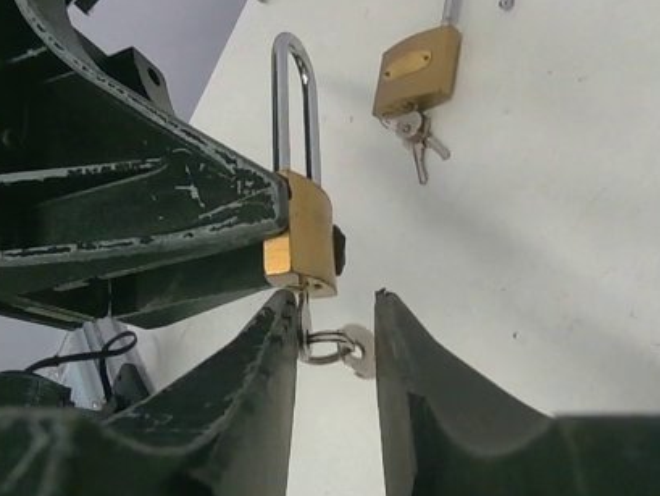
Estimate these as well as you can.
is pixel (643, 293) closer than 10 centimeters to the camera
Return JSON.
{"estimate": false}
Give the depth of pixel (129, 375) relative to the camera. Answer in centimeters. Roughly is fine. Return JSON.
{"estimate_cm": 56}
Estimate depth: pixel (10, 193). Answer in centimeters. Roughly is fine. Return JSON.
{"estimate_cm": 16}
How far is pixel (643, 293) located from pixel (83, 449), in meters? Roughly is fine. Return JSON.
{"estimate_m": 0.24}
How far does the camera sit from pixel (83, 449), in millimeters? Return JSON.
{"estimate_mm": 35}
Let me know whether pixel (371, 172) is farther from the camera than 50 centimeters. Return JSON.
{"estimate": false}
